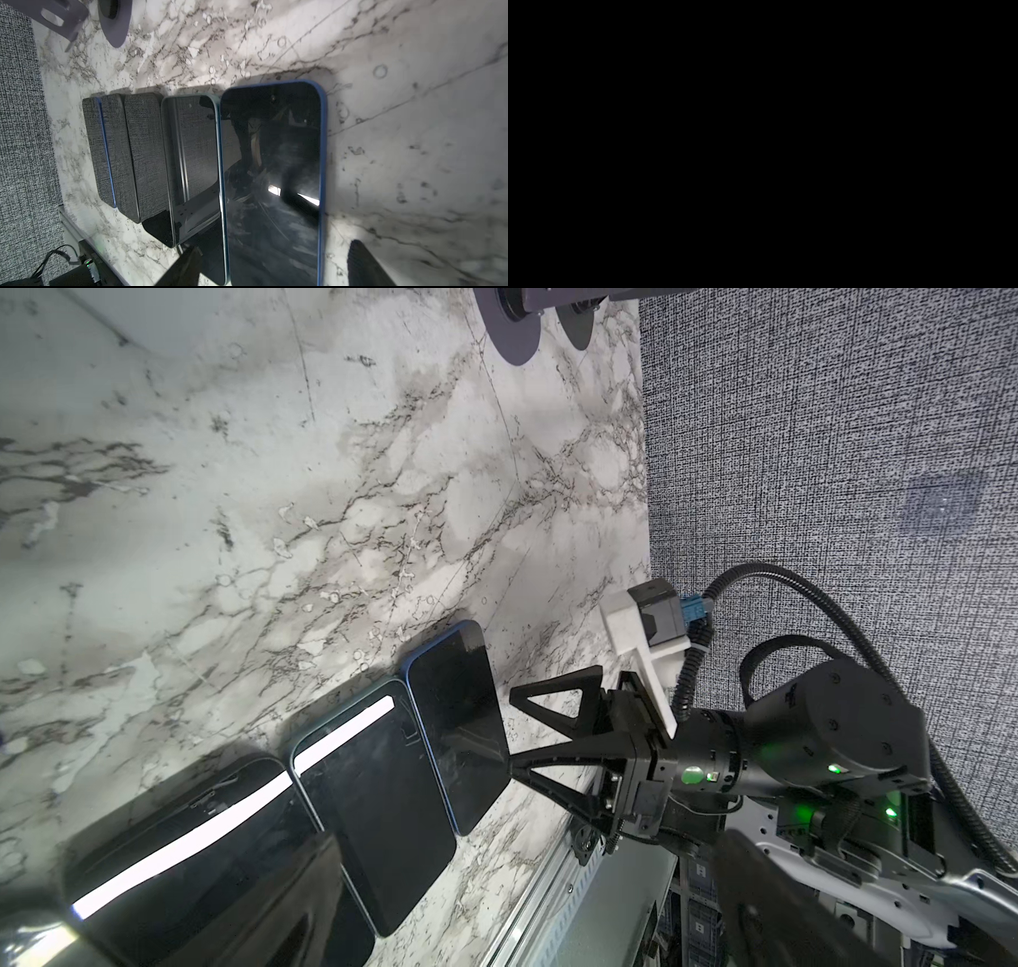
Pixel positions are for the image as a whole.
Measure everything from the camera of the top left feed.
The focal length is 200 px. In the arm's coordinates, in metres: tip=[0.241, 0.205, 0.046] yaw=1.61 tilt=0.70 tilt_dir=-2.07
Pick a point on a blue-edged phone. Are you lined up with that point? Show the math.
Blue-edged phone: at (271, 174)
Going straight down, the gripper lands at: (286, 231)
Offset right in the picture ≈ -0.010 m
Offset up in the picture ≈ 0.031 m
Picture right, in the arm's axes = (cos(yaw), sin(yaw)) = (cos(1.61), sin(1.61)) = (-0.039, 0.999)
Picture up, in the arm's axes = (-sin(yaw), cos(yaw)) = (-0.999, -0.039)
Move = offset right × picture right + offset up × picture up = -0.010 × (-0.039, 0.999) + 0.031 × (-0.999, -0.039) = (-0.031, -0.011) m
Target = tip + move = (0.241, 0.205) + (-0.031, -0.011) = (0.210, 0.194) m
Distance to move = √((-0.031)² + (-0.011)²) = 0.033 m
Lined up (within 0.02 m)? 0.033 ≥ 0.02, so no
